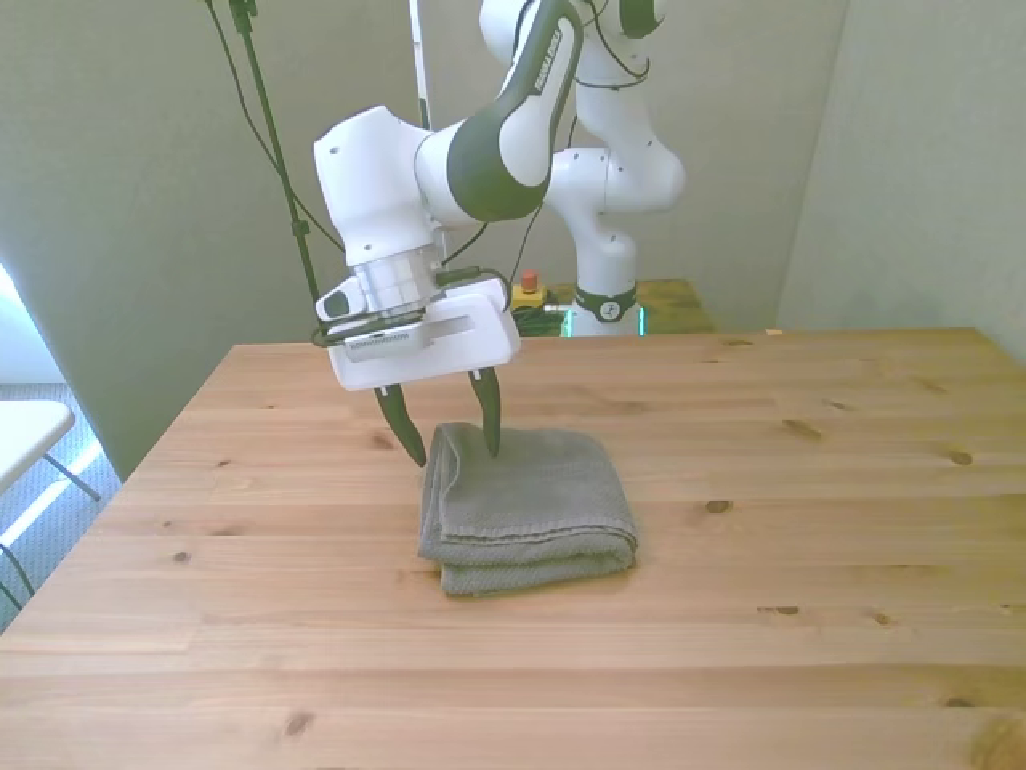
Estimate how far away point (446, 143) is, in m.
0.573
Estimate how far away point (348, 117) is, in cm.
55.3
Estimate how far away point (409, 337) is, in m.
0.629
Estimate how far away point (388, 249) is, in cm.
57.6
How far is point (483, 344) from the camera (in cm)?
60.4
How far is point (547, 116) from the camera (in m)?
0.591
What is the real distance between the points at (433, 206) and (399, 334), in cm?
12.8
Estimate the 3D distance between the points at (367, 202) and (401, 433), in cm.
24.3
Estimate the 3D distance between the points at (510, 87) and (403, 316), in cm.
23.0
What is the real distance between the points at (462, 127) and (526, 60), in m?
0.093
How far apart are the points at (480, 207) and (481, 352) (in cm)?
13.3
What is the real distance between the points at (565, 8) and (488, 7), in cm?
9.4
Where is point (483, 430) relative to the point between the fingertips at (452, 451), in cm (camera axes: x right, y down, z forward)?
3.4, -2.5, -3.4
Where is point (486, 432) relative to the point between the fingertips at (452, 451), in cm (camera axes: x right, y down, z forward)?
3.7, -2.3, -3.5
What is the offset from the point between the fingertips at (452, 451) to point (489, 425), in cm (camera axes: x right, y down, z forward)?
4.1, -2.9, -2.9
